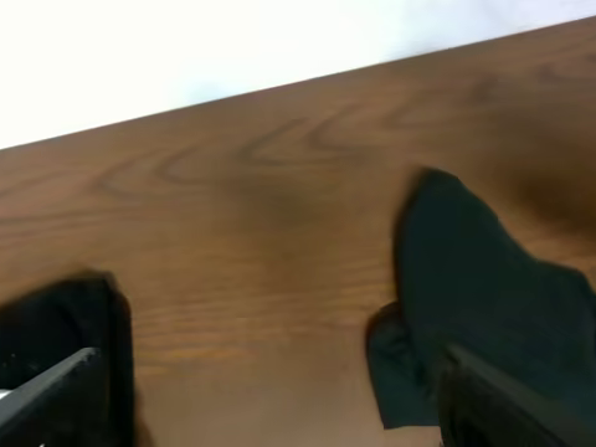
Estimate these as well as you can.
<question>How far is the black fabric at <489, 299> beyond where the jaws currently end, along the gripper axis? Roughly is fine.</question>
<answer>278 mm</answer>
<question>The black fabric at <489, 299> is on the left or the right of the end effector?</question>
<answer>Right</answer>
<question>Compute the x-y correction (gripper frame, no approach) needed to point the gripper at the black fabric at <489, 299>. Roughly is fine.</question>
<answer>Right by 242 mm, then down by 189 mm</answer>
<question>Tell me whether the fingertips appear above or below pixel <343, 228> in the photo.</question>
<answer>Below</answer>
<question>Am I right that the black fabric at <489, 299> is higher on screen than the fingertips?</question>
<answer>Yes</answer>
